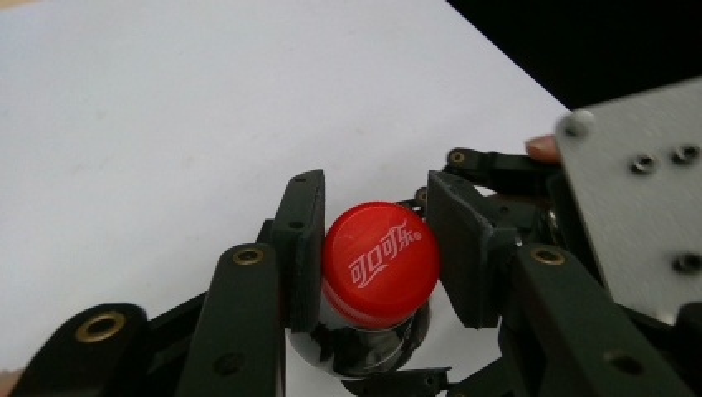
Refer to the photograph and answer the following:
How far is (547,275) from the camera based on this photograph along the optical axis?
0.067m

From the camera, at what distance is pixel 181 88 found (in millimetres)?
312

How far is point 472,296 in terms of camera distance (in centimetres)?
8.4

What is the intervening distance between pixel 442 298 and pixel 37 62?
38.1 cm

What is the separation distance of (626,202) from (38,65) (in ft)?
1.288

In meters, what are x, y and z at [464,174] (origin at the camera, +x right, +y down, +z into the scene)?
(0.050, -0.011, 0.160)

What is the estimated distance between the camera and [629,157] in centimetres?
8.3

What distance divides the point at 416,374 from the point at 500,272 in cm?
7.9

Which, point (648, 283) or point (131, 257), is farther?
point (131, 257)

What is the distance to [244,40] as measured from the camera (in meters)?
0.351

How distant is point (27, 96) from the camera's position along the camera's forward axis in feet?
0.903

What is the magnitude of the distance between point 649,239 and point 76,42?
1.324 feet

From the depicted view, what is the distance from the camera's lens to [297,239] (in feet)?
0.264

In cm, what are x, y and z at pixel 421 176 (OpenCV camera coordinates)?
(6.5, -2.1, 33.5)

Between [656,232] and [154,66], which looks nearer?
[656,232]

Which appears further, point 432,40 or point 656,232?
point 432,40

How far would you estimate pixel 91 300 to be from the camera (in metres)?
0.231
